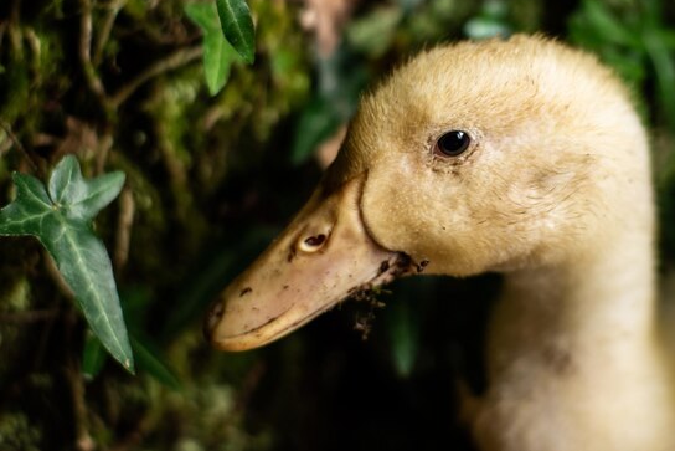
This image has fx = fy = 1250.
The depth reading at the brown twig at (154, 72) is 30.5 centimetres.
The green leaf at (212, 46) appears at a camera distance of 28.5 centimetres.
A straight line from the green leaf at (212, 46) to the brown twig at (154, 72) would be 2.6 centimetres long.
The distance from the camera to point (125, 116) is 30.7 centimetres.
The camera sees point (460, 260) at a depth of 28.2 centimetres.
